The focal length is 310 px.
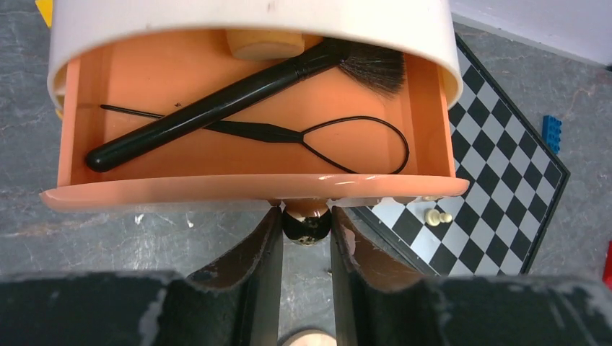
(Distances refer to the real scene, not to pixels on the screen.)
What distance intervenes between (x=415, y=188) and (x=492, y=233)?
0.392 metres

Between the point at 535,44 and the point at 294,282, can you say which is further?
the point at 535,44

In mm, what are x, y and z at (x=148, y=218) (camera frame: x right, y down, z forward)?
(-159, 44, 304)

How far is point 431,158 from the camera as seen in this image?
17.7 cm

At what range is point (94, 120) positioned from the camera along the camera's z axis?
13.6 centimetres

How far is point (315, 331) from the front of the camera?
1.130 feet

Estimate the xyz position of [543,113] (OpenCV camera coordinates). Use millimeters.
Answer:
(412, -107, 547)

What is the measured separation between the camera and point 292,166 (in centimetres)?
16.9

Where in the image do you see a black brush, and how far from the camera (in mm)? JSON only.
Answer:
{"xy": [217, 108], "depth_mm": 150}

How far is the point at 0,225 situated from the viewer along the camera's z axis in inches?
10.36

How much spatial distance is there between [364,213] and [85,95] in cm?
29.8

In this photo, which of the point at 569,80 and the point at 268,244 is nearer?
the point at 268,244

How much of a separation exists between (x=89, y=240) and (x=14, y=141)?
10.7 centimetres

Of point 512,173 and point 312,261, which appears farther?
point 512,173

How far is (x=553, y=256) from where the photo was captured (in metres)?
0.513

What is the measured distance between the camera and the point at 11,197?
26.8 centimetres

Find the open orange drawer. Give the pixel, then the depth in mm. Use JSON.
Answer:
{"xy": [217, 190], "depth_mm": 103}

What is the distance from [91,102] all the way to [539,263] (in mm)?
616

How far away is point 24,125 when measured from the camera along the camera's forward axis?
10.88 inches
